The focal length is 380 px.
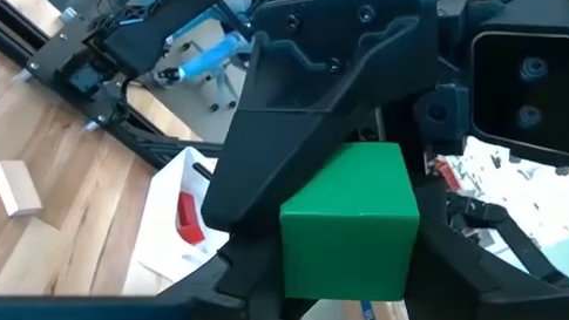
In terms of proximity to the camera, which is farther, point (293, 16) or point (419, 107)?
point (419, 107)

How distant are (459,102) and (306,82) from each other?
0.197 feet

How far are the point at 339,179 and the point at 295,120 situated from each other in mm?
19

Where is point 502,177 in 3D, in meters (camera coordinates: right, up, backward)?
(2.040, -0.164, -3.423)

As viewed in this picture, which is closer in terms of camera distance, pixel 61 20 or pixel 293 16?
pixel 293 16

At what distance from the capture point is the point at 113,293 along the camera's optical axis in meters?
0.476

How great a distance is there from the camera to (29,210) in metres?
0.436

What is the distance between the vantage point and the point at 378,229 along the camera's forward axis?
83 millimetres

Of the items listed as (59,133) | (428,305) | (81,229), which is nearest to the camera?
(428,305)

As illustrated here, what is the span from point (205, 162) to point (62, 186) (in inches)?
9.10

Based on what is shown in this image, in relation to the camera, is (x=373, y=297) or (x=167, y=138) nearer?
(x=373, y=297)

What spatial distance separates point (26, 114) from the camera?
0.511m

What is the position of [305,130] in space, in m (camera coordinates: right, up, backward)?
(0.005, 0.007, -0.093)

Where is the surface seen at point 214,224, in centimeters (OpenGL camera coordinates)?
(-1.6, -1.5, -8.7)

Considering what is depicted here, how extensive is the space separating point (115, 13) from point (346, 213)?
1.852 feet

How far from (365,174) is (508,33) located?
7.4 cm

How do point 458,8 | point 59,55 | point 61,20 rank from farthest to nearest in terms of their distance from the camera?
1. point 61,20
2. point 59,55
3. point 458,8

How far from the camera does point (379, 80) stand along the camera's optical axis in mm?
103

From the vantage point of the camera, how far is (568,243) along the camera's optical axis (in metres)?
2.967

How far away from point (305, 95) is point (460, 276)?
6.1cm

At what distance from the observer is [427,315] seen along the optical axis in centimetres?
7.5

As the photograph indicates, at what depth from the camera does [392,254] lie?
86mm

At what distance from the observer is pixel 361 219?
0.083 meters
